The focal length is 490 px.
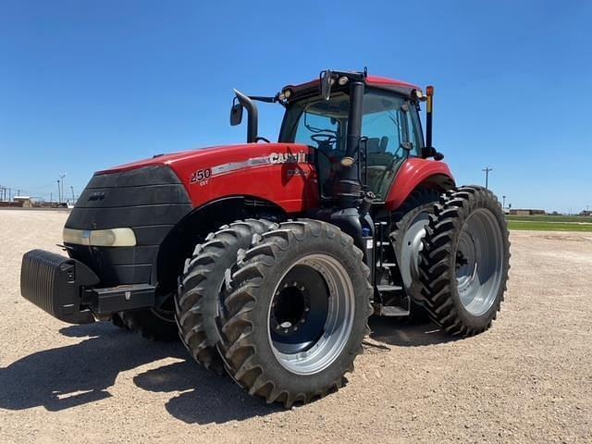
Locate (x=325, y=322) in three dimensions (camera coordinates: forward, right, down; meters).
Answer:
(4.05, 0.24, 0.84)

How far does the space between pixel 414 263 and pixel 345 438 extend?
262 cm

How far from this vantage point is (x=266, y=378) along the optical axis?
335 cm

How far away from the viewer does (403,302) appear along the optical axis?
5.09 m

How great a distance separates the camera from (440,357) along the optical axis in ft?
15.3

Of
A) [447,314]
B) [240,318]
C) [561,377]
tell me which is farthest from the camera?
[447,314]

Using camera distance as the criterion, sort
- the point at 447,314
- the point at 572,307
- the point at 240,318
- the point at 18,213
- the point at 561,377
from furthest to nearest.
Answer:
1. the point at 18,213
2. the point at 572,307
3. the point at 447,314
4. the point at 561,377
5. the point at 240,318

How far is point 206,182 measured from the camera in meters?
4.02

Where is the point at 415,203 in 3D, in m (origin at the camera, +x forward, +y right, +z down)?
(5.61, 1.38, -0.21)

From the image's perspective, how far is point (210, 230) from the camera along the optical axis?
4.28 meters

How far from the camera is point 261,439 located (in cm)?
307

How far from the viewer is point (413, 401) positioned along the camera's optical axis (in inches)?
142

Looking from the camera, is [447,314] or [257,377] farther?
[447,314]

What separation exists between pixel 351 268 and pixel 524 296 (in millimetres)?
4938

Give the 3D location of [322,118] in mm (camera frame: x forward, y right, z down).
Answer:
(5430, 294, -1151)

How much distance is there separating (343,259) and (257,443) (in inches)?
59.9

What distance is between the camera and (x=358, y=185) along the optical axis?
4.77 m

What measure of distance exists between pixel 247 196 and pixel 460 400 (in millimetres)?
2378

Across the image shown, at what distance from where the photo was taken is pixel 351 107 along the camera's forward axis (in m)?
4.72

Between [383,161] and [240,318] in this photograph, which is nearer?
[240,318]

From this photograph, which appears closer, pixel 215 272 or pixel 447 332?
pixel 215 272

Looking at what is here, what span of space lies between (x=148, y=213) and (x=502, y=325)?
4425 millimetres

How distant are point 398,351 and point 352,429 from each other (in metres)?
1.76
